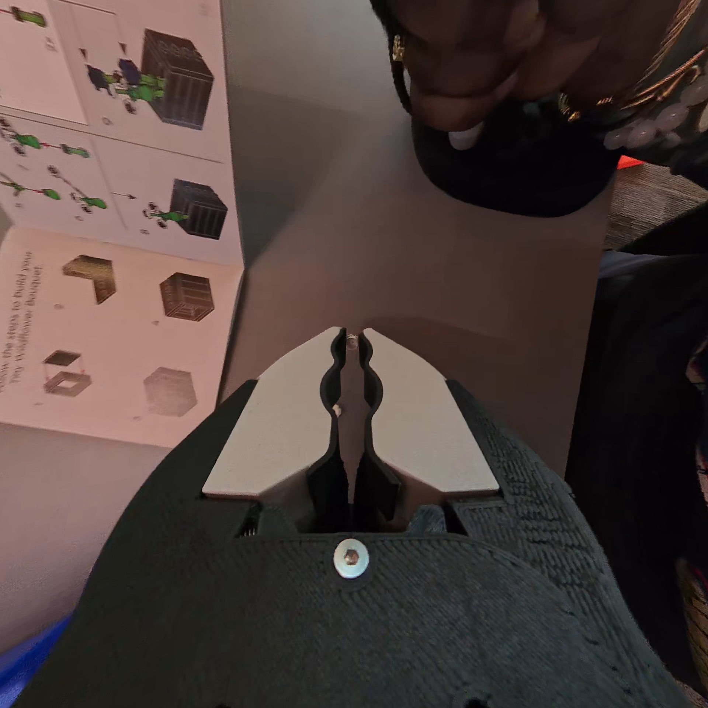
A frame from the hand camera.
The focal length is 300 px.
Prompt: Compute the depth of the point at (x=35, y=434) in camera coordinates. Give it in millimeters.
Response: Maybe 152 millimeters.

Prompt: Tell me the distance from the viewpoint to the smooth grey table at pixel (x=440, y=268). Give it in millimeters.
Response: Roughly 176 millimeters.

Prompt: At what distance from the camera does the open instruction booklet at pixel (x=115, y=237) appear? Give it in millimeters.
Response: 155 millimeters from the camera.

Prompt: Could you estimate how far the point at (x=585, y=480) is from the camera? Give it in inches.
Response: It's 6.9 inches away.

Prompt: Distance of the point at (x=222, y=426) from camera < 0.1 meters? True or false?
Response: True.

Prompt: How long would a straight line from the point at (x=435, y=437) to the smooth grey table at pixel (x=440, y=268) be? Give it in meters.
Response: Somewhere around 0.127 meters.

